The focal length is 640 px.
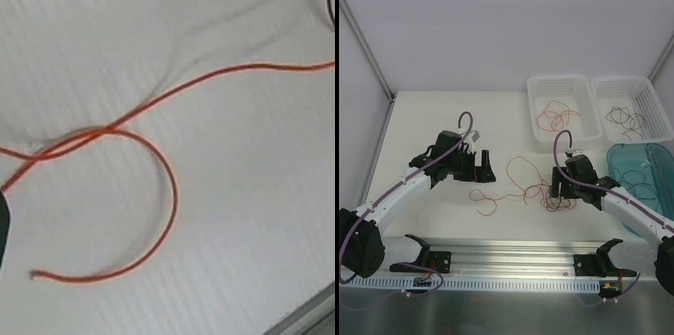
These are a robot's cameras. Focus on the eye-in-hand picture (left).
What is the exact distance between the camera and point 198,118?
28.9cm

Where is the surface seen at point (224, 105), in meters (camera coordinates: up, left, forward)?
(0.028, -0.024, 0.293)

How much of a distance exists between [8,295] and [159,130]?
0.309 feet

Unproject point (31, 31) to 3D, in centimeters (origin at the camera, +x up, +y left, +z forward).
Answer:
(5.2, 5.4, 24.4)

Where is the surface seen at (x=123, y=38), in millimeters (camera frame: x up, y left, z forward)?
(53, 20, 262)

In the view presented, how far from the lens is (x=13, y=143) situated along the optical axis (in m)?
0.253

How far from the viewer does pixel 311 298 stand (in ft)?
1.169

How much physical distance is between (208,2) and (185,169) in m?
0.076

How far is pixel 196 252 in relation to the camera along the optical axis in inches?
12.22

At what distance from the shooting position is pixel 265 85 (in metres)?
0.300

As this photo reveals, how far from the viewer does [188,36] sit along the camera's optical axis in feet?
0.902

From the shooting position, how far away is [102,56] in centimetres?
26.0

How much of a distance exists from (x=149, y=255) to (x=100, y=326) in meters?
0.040

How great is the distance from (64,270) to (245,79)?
0.119 m

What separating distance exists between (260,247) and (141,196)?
0.078m

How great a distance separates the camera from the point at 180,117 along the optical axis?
0.284 meters

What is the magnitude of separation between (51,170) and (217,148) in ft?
0.261

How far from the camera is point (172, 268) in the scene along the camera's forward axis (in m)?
0.306
